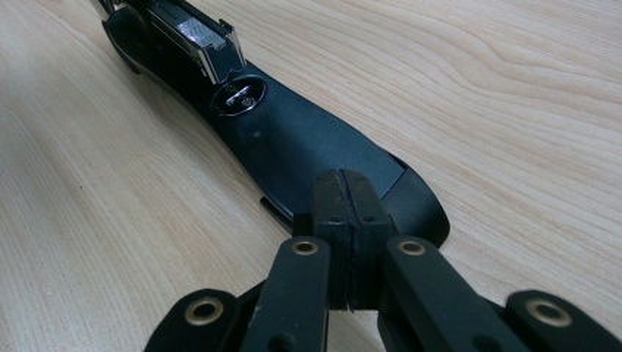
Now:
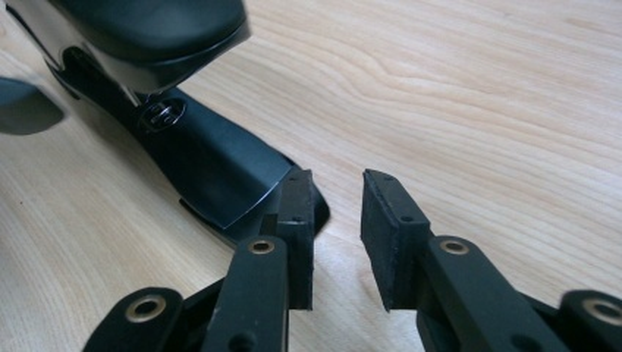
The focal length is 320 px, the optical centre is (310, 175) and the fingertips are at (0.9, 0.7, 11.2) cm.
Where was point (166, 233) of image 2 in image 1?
[244, 238]
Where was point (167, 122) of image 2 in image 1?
[245, 105]
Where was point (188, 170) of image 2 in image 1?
[272, 165]
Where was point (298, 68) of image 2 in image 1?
[389, 49]
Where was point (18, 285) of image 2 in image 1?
[80, 283]
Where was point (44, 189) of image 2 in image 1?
[105, 174]
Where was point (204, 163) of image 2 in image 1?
[289, 157]
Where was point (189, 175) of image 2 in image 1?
[272, 169]
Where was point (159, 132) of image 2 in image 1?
[234, 117]
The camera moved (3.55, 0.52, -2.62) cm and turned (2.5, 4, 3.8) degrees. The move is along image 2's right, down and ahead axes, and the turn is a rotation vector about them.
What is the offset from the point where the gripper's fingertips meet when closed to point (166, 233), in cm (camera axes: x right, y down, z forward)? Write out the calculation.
Same point in image 1: (244, 238)
Lens distortion: small
With the camera's turn undone = (244, 238) rotated by (-2.5, -4, -3.8) degrees = (224, 259)
Disparity in x = 224 - 166 = 58 px
Pixels from centre = 224 - 310 = -86 px
Depth = (focal length * move right - pixels from centre * move ahead) / disparity = (320 * 3.55 - (-86) * (-2.62)) / 58 = (1136 - 225.32) / 58 = 910.68 / 58 = 15.7 cm
Right of the camera = (x - centre x) * depth / focal length = (166 - 310) * 15.7 / 320 = -7.1 cm
Down from the camera = (y - centre y) * depth / focal length = (233 - 175) * 15.7 / 320 = 2.8 cm
Offset = (right, down, depth) - fingertips = (-7.1, 2.8, 15.7) - (0.9, 0.7, 11.2) = (-8.0, 2.1, 4.5) cm
Between the fingers? no
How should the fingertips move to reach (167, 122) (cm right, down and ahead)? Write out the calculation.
Same point in image 1: (245, 105)
Lens distortion: small
With the camera's turn undone = (245, 105) rotated by (-2.5, -4, -3.8) degrees = (218, 124)
Disparity in x = 218 - 167 = 51 px
Pixels from centre = 218 - 310 = -92 px
Depth = (focal length * move right - pixels from centre * move ahead) / disparity = (320 * 3.55 - (-92) * (-2.62)) / 51 = (1136 - 241.04) / 51 = 894.96 / 51 = 17.5 cm
Right of the camera = (x - centre x) * depth / focal length = (167 - 310) * 17.5 / 320 = -7.8 cm
Down from the camera = (y - centre y) * depth / focal length = (122 - 175) * 17.5 / 320 = -2.9 cm
Offset = (right, down, depth) - fingertips = (-7.8, -2.9, 17.5) - (0.9, 0.7, 11.2) = (-8.7, -3.6, 6.3) cm
Between the fingers? no
